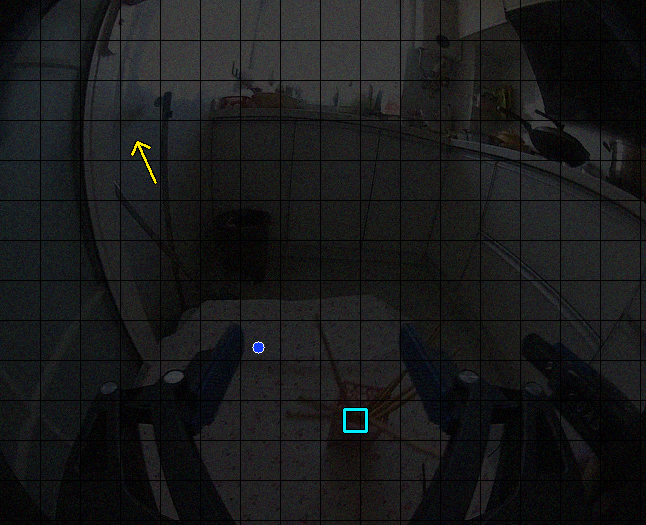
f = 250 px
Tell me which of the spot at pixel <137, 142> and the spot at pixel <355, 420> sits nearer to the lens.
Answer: the spot at pixel <355, 420>
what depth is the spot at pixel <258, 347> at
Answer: 19.0 inches
